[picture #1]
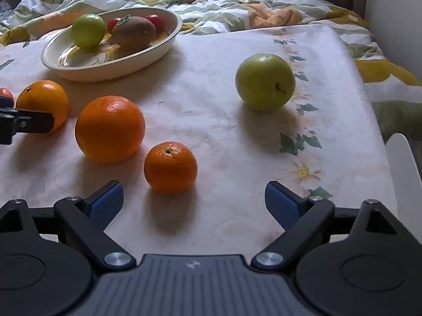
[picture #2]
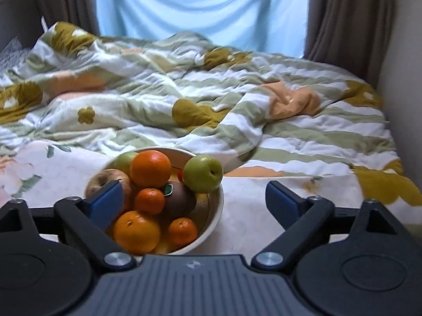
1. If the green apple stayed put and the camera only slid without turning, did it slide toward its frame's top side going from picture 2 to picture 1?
no
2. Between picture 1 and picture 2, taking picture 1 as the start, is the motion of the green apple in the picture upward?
no
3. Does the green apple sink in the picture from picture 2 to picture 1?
no
